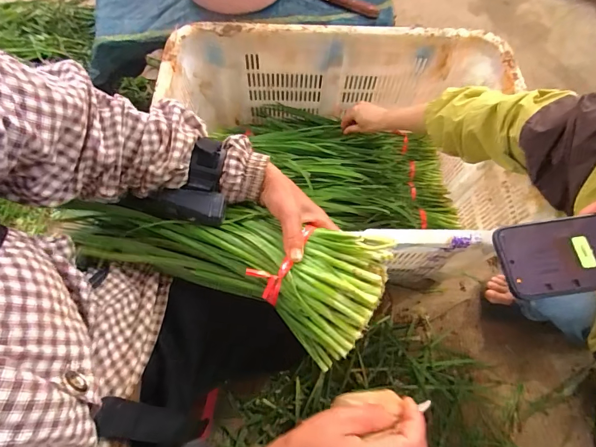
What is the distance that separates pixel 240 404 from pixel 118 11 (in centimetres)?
89.8

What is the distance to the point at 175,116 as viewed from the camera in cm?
38.4

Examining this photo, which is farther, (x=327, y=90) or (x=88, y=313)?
(x=327, y=90)

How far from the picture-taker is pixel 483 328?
841 millimetres

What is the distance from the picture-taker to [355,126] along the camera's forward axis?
80.8cm

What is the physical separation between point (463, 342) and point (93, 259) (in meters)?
0.772

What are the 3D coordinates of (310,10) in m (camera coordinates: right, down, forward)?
(0.028, -0.493, 0.842)

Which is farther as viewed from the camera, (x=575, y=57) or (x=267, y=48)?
(x=575, y=57)

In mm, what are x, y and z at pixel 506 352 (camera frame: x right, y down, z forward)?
(473, 291, 821)

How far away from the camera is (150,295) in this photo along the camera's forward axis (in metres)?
0.411

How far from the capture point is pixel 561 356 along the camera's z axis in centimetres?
81.2

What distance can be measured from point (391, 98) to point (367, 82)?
0.089m

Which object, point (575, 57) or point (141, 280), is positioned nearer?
point (141, 280)

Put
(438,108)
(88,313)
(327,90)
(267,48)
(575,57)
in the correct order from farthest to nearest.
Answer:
(575,57) → (327,90) → (267,48) → (438,108) → (88,313)

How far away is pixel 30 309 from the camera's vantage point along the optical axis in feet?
0.778

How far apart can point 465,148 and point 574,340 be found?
555mm

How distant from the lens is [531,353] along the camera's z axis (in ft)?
2.687

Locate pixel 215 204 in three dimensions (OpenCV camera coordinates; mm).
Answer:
(-90, -21, 396)

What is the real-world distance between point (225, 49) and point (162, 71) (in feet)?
0.486

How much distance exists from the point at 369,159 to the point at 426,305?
37.1cm

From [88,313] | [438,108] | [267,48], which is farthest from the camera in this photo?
[267,48]

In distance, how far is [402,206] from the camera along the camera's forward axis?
2.437 feet

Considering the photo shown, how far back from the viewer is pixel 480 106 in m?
0.599
